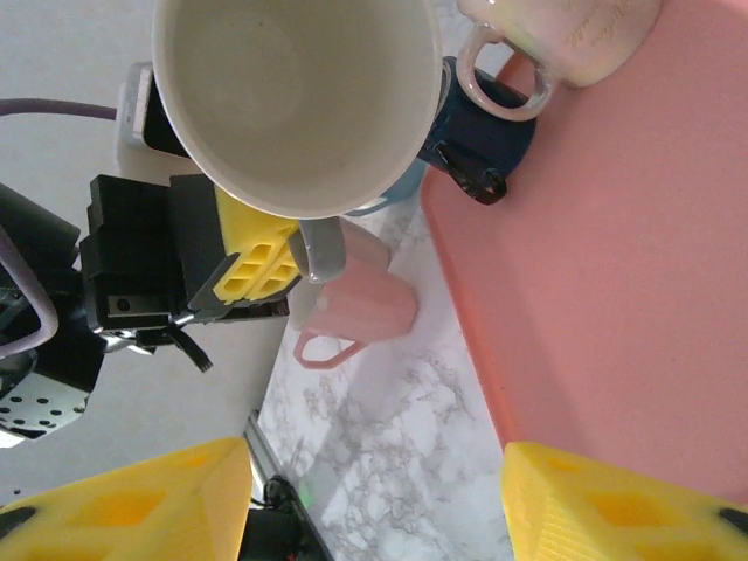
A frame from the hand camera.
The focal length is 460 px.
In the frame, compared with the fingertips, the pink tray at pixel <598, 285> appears higher.
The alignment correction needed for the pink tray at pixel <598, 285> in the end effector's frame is 14.1 cm right and 5.1 cm down.
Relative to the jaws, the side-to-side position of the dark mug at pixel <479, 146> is 8.2 cm right.
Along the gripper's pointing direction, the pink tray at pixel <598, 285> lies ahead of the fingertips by 19.7 cm.
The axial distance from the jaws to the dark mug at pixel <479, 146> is 31.7 cm.
